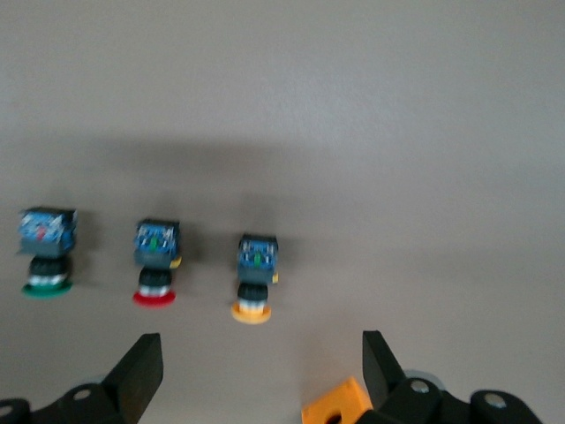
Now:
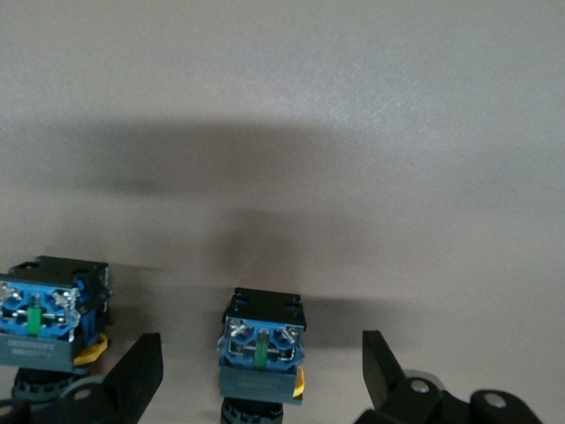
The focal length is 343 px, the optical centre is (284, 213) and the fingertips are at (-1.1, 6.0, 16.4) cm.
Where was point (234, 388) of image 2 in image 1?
[244, 277]
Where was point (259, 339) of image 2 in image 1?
[256, 253]
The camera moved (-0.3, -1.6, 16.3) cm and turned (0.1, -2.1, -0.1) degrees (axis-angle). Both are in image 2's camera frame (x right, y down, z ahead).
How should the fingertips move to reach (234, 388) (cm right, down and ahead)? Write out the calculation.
Same point in image 1: (244, 277)
Lens distortion: small
Without the rotation = (244, 277) rotated by (-0.1, 2.1, 0.1) degrees = (257, 277)
Disparity in y = 277 - 388 = -111 px
Pixels from centre = 277 - 213 = 64 px
Depth = (focal length × move down - pixels from centre × move ahead) / disparity = (343 × (-1.6) - 64 × 16.3) / (-111) = (-548.8 - 1043.2) / (-111) = -1592 / (-111) = 14.3 cm
Right of the camera = (x - centre x) × depth / focal length = (234 - 284) × 14.3 / 343 = -2.1 cm
Down from the camera = (y - centre y) × depth / focal length = (388 - 213) × 14.3 / 343 = 7.3 cm
Offset = (right, down, depth) - fingertips = (-2.1, 7.3, 14.3) - (-1.1, 6.0, 16.4) = (-1.0, 1.3, -2.1) cm
Is that point where the fingertips would close? maybe
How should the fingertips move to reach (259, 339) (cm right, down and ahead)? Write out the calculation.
Same point in image 1: (256, 253)
Lens distortion: small
Without the rotation = (256, 253) rotated by (-0.1, 2.1, 0.1) degrees = (269, 253)
Disparity in y = 253 - 339 = -86 px
Pixels from centre = 253 - 213 = 40 px
Depth = (focal length × move down - pixels from centre × move ahead) / disparity = (343 × (-1.6) - 40 × 16.3) / (-86) = (-548.8 - 652) / (-86) = -1200.8 / (-86) = 14.0 cm
Right of the camera = (x - centre x) × depth / focal length = (259 - 284) × 14.0 / 343 = -1.0 cm
Down from the camera = (y - centre y) × depth / focal length = (339 - 213) × 14.0 / 343 = 5.1 cm
Offset = (right, down, depth) - fingertips = (-1.0, 5.1, 14.0) - (-1.1, 6.0, 16.4) = (0.1, -0.9, -2.4) cm
Is that point where the fingertips would close? maybe
